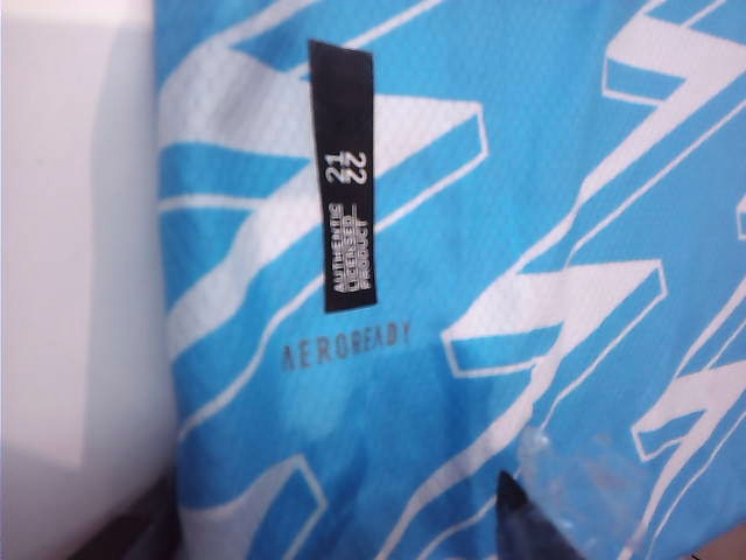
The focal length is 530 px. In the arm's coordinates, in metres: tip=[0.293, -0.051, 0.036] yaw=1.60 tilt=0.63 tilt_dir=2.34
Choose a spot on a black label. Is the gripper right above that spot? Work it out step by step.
Black label: at (343, 176)
Going straight down, the gripper lands at: (304, 463)
Error right in the image: about 0.007 m
Error up in the image: about 0.057 m
Image right, in the arm's axes = (cos(yaw), sin(yaw)) = (cos(1.60), sin(1.60)) = (-0.029, 1.000)
Image up, in the arm's axes = (-sin(yaw), cos(yaw)) = (-1.000, -0.029)
Move = error right * image right + error up * image up = 0.007 * (-0.029, 1.000) + 0.057 * (-1.000, -0.029) = (-0.057, 0.005) m
Target = tip + move = (0.293, -0.051) + (-0.057, 0.005) = (0.236, -0.046) m
Length of the move = sqrt((-0.057)^2 + 0.005^2) = 0.057 m
Lined up (within 0.02 m)? 0.057 >= 0.02, so no
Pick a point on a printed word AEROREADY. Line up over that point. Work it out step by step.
Printed word AEROREADY: at (347, 347)
Going straight down, the gripper lands at: (304, 463)
Error right in the image: about 0.010 m
Error up in the image: about 0.022 m
Image right, in the arm's axes = (cos(yaw), sin(yaw)) = (cos(1.60), sin(1.60)) = (-0.029, 1.000)
Image up, in the arm's axes = (-sin(yaw), cos(yaw)) = (-1.000, -0.029)
Move = error right * image right + error up * image up = 0.010 * (-0.029, 1.000) + 0.022 * (-1.000, -0.029) = (-0.022, 0.009) m
Target = tip + move = (0.293, -0.051) + (-0.022, 0.009) = (0.271, -0.042) m
Length of the move = sqrt((-0.022)^2 + 0.009^2) = 0.024 m
Lined up before moving (within 0.02 m)? 0.024 >= 0.02, so no
